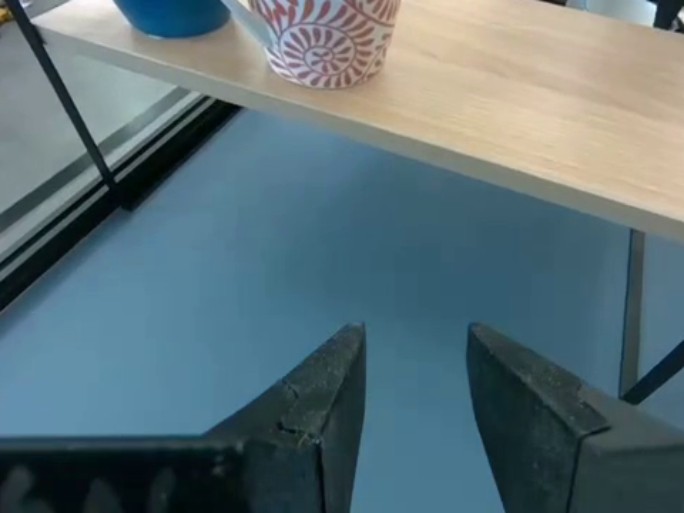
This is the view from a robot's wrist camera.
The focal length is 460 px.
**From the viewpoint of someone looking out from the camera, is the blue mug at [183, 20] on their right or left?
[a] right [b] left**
[b]

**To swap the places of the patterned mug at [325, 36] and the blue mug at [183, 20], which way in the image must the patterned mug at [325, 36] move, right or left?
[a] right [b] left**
[b]

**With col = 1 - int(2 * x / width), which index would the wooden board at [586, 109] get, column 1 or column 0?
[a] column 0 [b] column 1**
[a]

